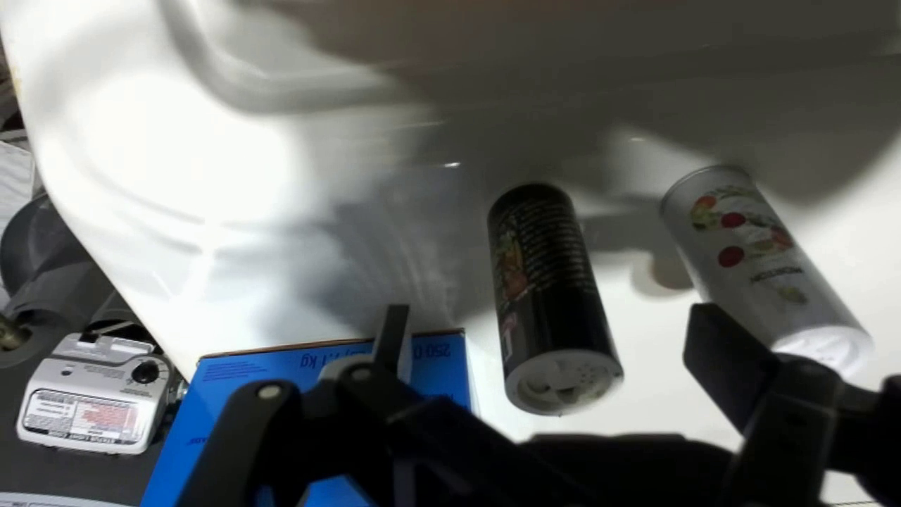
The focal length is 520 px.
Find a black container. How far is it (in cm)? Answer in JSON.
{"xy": [561, 363], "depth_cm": 16.5}
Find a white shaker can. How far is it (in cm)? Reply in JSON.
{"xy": [755, 275], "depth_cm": 17.8}
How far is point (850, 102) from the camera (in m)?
0.208
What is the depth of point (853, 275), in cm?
27.3
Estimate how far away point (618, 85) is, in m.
0.202
